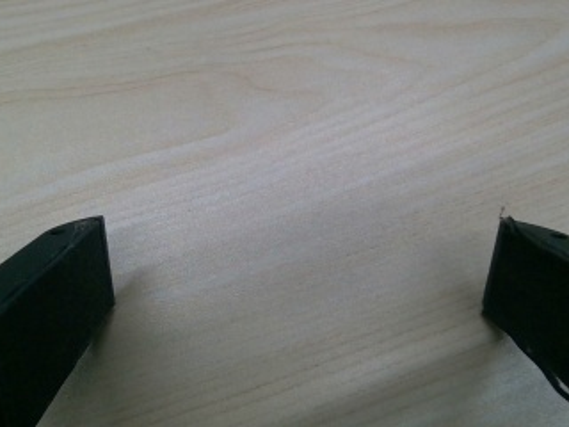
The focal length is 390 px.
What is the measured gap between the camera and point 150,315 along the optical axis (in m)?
0.10

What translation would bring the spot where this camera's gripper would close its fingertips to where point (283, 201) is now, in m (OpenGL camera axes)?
(-0.004, 0.011, 0.003)

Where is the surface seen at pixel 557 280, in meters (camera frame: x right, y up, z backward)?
(0.048, -0.012, -0.071)

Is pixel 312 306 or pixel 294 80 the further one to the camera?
pixel 294 80

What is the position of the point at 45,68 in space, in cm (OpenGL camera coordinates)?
(-8.4, 5.1, -13.1)

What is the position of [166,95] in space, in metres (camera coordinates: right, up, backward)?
(-0.040, 0.040, -0.127)

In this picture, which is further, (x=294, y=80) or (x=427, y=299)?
(x=294, y=80)

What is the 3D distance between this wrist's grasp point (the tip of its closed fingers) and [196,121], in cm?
4.9

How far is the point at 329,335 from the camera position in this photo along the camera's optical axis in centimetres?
9.5

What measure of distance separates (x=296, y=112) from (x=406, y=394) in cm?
8.5

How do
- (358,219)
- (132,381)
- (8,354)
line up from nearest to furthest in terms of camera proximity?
(8,354) → (132,381) → (358,219)

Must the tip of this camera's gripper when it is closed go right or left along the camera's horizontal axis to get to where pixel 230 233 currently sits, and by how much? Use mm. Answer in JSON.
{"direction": "left", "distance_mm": 18}

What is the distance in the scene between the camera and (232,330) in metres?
0.10

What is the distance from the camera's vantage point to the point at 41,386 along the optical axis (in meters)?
0.06

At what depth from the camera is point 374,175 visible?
11.6 cm

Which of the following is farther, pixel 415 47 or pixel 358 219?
pixel 415 47

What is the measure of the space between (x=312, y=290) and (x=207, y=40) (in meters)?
0.10

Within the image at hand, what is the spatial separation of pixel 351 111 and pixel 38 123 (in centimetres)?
10.2

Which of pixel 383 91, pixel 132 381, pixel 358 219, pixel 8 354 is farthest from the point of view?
pixel 383 91

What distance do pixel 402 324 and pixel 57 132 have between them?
117 mm

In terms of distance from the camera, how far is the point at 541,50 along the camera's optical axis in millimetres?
141

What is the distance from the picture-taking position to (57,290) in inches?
2.59

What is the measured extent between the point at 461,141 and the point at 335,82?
4.5 cm

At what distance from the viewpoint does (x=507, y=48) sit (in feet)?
0.46

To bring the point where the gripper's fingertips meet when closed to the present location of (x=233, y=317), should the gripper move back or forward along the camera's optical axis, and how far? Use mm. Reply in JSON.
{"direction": "back", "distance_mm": 18}

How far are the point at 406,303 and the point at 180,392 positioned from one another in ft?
0.19

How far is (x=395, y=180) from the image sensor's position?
115mm
